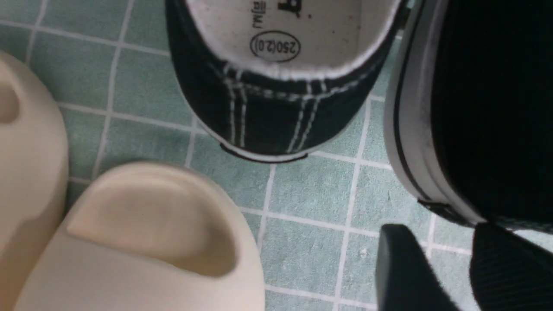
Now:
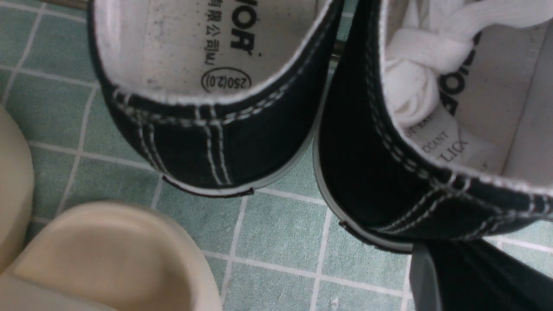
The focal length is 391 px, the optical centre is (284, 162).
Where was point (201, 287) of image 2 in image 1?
[243, 242]
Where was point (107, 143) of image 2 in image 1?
[137, 103]
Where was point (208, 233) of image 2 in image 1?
[242, 190]
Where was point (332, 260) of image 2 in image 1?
[360, 214]
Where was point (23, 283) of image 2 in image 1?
[79, 244]
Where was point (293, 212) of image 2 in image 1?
[322, 170]
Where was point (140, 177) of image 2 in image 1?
[172, 137]
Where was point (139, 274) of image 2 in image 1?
[181, 230]
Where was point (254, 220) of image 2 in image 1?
[285, 177]
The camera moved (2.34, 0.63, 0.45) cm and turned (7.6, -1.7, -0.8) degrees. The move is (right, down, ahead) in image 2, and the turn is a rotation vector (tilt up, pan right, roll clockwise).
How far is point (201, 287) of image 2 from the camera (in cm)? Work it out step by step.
In image 1: (243, 242)
Lens distortion: small
Without the rotation = (243, 242) rotated by (-7.6, 1.7, 0.8) degrees = (252, 297)
Shift in x = 252 − 201 = 51 px
Pixels from centre = 252 − 284 = -32 px
Depth = (focal length × move right − pixels from centre × move ahead) / shift = (391 × 2.34 − (-32) × 0.45) / 51 = (914.94 − (-14.4)) / 51 = 929.34 / 51 = 18.2 cm
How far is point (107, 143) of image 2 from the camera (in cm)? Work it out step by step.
In image 1: (137, 103)
Lens distortion: small
Without the rotation = (137, 103) rotated by (-7.6, 1.7, 0.8) degrees = (152, 154)
Shift in x = 152 − 107 = 45 px
Pixels from centre = 152 − 284 = -132 px
Depth = (focal length × move right − pixels from centre × move ahead) / shift = (391 × 2.34 − (-132) × 0.45) / 45 = (914.94 − (-59.4)) / 45 = 974.34 / 45 = 21.7 cm
